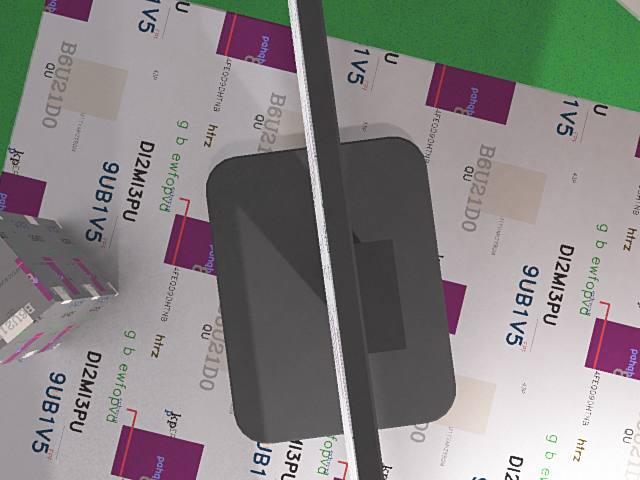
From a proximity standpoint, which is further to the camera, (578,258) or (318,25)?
(578,258)

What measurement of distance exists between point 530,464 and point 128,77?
42.9 centimetres

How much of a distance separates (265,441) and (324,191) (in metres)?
0.48

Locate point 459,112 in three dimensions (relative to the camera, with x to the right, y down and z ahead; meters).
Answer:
(0.108, -0.098, 0.794)

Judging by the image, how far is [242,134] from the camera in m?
0.79

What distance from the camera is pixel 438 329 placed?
2.559 feet

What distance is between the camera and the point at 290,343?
779mm

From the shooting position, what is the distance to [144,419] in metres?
0.79

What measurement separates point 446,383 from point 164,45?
0.34 meters

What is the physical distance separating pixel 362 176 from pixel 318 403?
175 millimetres

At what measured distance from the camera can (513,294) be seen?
2.595 feet

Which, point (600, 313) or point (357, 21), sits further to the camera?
point (357, 21)

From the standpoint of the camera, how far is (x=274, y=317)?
780mm

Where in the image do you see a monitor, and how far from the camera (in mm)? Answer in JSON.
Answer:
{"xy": [291, 283], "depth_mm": 780}

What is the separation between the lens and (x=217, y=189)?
78.2 centimetres

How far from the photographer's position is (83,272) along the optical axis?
733 mm

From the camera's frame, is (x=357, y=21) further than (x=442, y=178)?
Yes

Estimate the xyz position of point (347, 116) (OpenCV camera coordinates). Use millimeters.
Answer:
(21, -95, 794)
